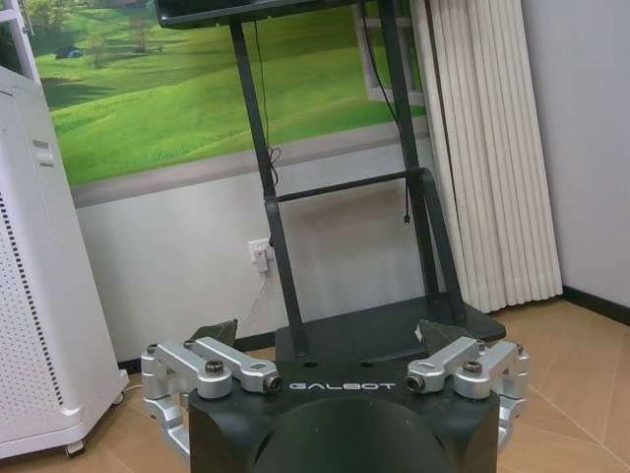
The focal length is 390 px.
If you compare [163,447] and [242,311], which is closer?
[163,447]

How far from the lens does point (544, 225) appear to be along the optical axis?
139.5cm

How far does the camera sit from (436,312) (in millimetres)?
1353

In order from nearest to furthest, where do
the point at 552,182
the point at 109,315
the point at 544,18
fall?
the point at 544,18 → the point at 552,182 → the point at 109,315

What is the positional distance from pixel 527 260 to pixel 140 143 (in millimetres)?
1503

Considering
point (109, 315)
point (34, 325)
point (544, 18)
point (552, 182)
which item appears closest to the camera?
point (34, 325)

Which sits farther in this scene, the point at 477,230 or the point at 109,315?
the point at 109,315

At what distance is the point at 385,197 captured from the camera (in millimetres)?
1513

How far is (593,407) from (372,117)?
1115 mm

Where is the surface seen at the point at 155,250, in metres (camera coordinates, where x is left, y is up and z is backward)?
(0.606, -0.044, -1.498)

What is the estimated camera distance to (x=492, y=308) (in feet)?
4.65

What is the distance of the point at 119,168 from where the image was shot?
144.8cm

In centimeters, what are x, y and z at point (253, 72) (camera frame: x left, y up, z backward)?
(21.2, 62.1, -142.5)

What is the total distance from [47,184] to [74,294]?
0.33 meters

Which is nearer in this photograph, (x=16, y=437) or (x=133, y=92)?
(x=16, y=437)

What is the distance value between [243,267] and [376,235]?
54.2 cm

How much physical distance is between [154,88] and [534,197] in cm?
144.6

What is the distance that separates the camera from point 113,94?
1.41 m

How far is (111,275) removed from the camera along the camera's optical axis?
150.1 cm

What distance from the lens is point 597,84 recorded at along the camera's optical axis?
1133 mm

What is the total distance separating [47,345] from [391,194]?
1.21m

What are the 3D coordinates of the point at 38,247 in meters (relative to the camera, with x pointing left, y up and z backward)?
(0.714, -0.022, -1.004)

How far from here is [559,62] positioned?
1.24 m
